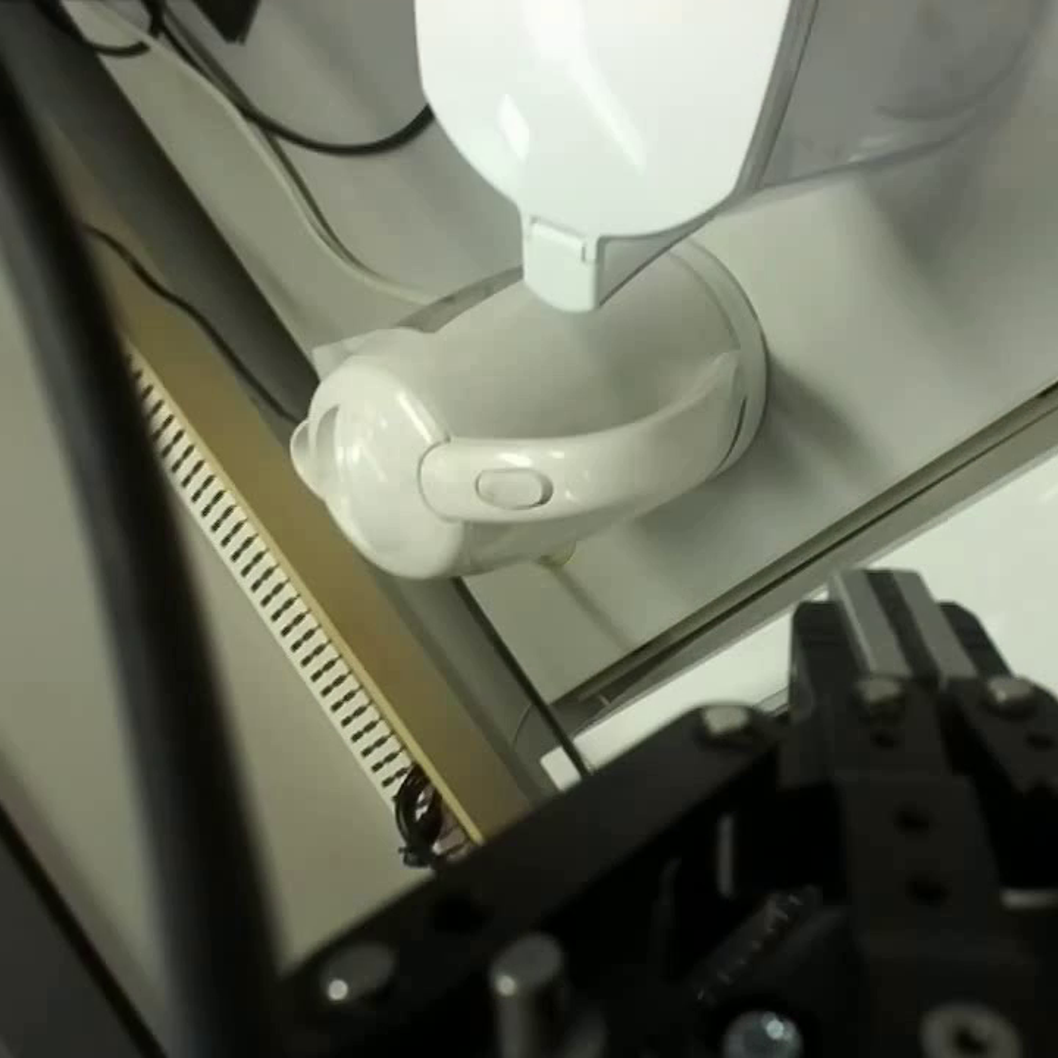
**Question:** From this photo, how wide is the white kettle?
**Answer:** 13 centimeters

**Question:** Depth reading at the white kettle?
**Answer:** 50 centimeters

